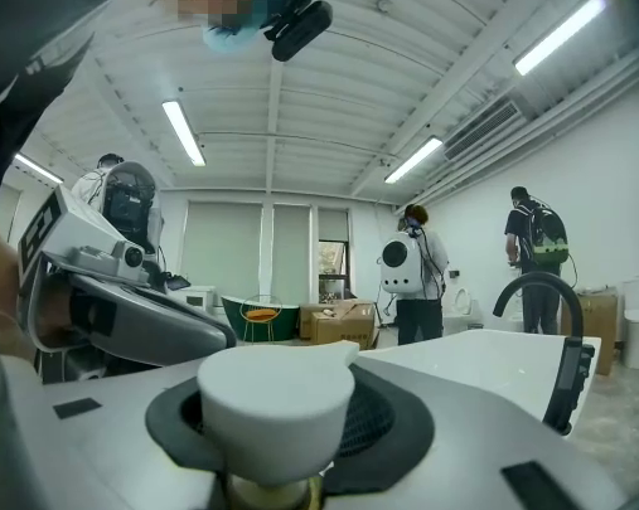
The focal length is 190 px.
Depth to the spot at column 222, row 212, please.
Close to 3.86 meters.
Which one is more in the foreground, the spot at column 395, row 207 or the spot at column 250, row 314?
Going with the spot at column 250, row 314.
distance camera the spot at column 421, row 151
The camera is 2.56 meters from the spot at column 421, row 151.
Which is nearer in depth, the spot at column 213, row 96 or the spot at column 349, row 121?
The spot at column 213, row 96 is closer to the camera.
